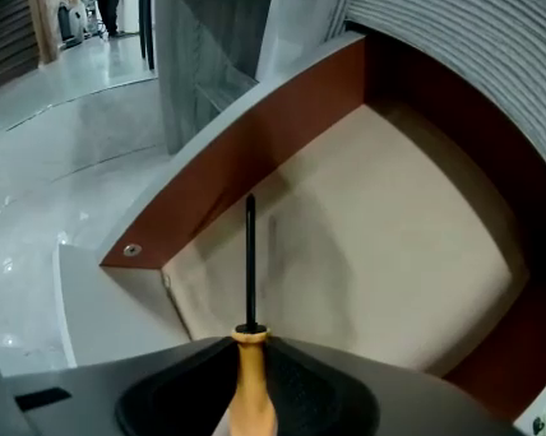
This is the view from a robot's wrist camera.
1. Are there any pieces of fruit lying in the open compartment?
No, there's no fruit.
2. I'd like to know the distance between the open drawer @ (387, 244) and the screwdriver @ (253, 416). In millimeters, please. Reply in plain English.
I'd say 134 mm.
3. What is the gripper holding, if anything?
It is holding a screwdriver with a yellow-orange handle and a black shaft.
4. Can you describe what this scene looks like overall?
The view looks down over a dark gripper and a screwdriver toward an open drawer with a cream-coloured bottom and reddish-brown inner sides. A ribbed grey surface is at the upper right, and a shiny pale floor stretches away on the left. Part of a person's legs can be seen in the background at the top.
